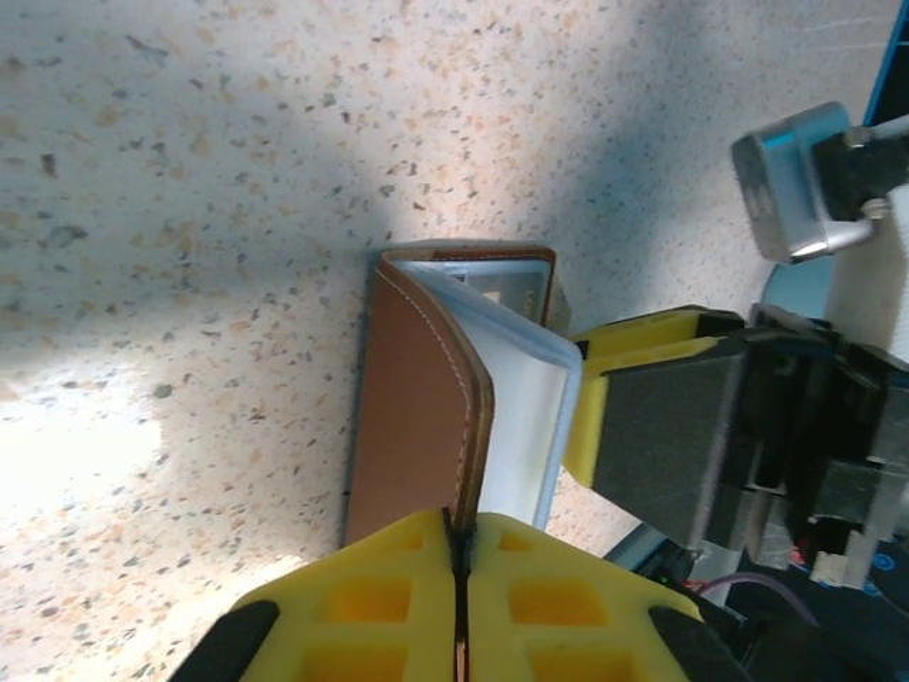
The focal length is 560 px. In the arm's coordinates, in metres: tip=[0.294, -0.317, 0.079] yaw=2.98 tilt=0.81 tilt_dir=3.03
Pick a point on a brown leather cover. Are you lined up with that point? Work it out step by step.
Brown leather cover: pixel (428, 404)
Where the gripper would land if lowered straight down: (264, 398)
Gap right in the picture ≈ 0.015 m
Gap up in the picture ≈ 0.011 m
Picture right, in the arm's axes = (cos(yaw), sin(yaw)) = (cos(2.98), sin(2.98)) = (-0.987, 0.161)
Picture up, in the arm's axes = (-sin(yaw), cos(yaw)) = (-0.161, -0.987)
Move = gap right · picture right + gap up · picture up = 0.015 · (-0.987, 0.161) + 0.011 · (-0.161, -0.987) = (-0.017, -0.008) m
New position = tip + move = (0.294, -0.317) + (-0.017, -0.008) = (0.277, -0.325) m
Length of the move = √((-0.017)² + (-0.008)²) = 0.019 m
Lined up (within 0.02 m)? 0.019 < 0.02, so yes
